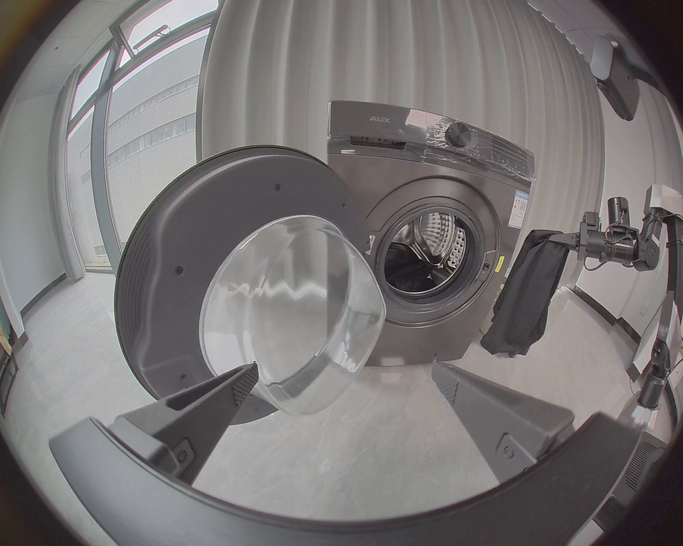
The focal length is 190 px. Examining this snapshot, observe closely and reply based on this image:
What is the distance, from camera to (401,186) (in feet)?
1.28

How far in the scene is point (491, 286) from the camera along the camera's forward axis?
50.7cm

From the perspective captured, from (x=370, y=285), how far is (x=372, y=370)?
52.2 centimetres

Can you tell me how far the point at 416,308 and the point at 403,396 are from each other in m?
0.34

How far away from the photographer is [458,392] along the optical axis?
68 mm

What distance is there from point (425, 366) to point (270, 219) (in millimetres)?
802

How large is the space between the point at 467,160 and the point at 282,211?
17.32 inches

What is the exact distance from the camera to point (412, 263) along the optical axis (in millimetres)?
795

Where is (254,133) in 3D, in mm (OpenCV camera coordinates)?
(-417, -671, 703)

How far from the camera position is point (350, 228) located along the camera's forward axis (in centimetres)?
32.6

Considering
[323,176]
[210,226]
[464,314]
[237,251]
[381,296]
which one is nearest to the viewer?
[210,226]

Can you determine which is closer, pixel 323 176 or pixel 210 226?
pixel 210 226

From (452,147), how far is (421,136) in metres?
0.08

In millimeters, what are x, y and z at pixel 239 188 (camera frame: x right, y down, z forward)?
(-96, -80, 151)

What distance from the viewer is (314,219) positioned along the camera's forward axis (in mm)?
248

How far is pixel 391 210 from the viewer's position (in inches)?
16.57

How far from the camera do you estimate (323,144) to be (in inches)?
29.82

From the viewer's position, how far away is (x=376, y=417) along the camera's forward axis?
0.51 meters

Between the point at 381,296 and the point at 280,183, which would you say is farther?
the point at 381,296

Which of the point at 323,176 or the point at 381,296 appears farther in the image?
the point at 381,296

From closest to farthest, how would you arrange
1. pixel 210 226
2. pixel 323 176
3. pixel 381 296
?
pixel 210 226
pixel 323 176
pixel 381 296

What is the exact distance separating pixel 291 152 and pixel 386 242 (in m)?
0.32

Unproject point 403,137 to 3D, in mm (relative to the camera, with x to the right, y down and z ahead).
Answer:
(132, -287, 325)
